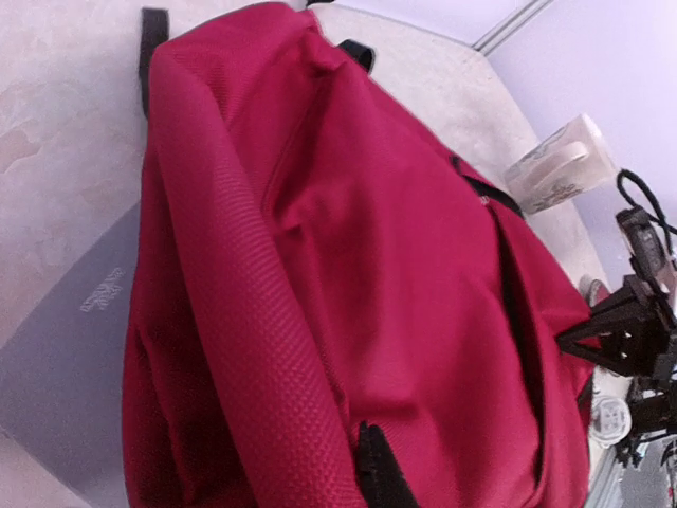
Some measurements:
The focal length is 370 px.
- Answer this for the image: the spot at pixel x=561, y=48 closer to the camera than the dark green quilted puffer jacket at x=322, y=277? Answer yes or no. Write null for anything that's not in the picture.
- null
- Which one is closer up, the spot at pixel x=41, y=162 or the spot at pixel x=63, y=48?
- The spot at pixel x=41, y=162.
- Camera-to-spot at pixel x=536, y=350 range?
- 233 millimeters.
- Locate the mottled beige table with one point. Write null for anything that's not in the picture.
- x=63, y=116
